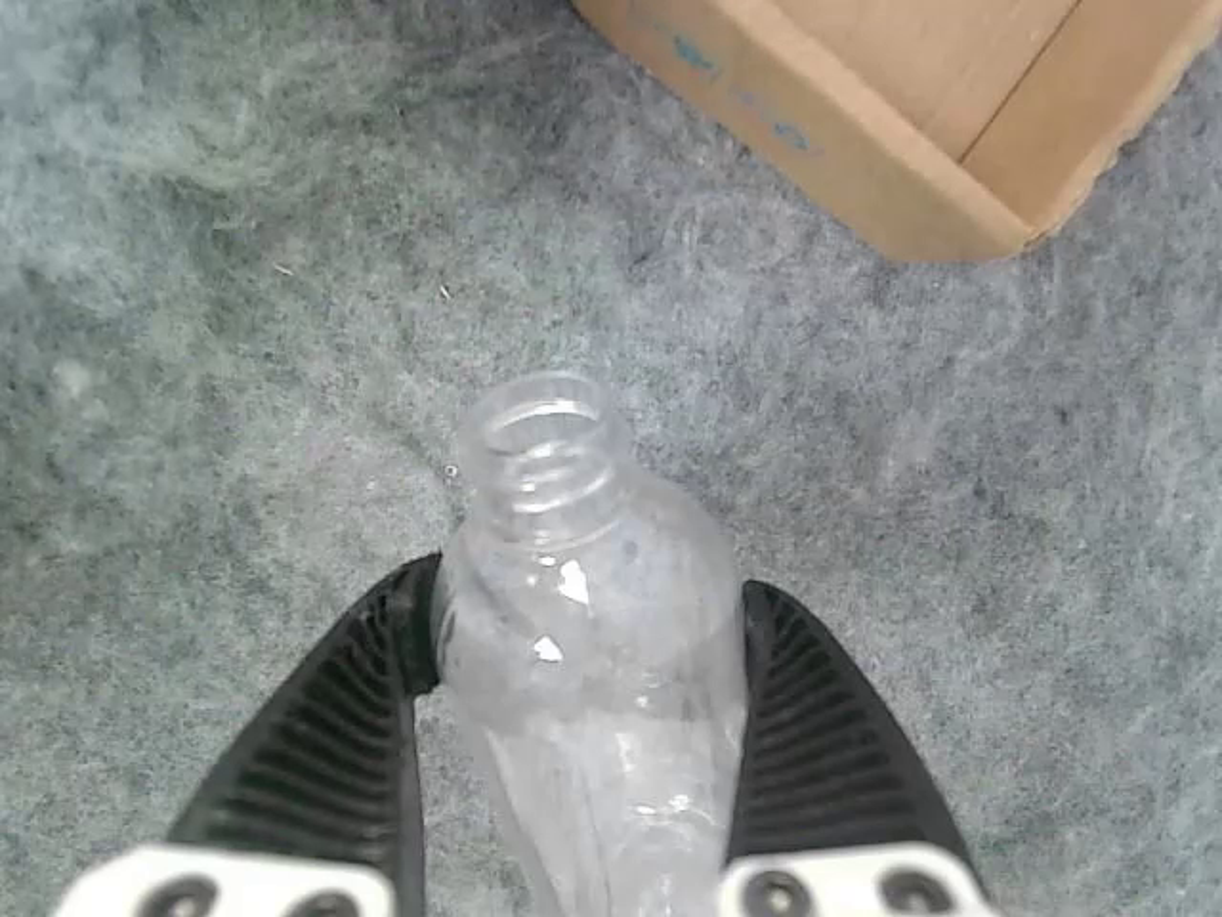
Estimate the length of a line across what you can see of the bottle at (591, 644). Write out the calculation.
True size ≈ 4.3 cm
Endpoints: (438, 644), (741, 644)
Size in pixels = 741 - 438 = 303 px
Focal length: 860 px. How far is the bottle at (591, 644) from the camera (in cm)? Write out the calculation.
Depth = focal length · true size / size in pixels = 860 · 4.3 / 303 = 12.2 cm
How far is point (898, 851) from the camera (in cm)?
8.0
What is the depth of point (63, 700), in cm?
19.1
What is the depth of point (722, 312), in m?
0.186
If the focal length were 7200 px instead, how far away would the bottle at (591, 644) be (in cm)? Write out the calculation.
Depth = focal length · true size / size in pixels = 7200 · 4.3 / 303 = 102.2 cm
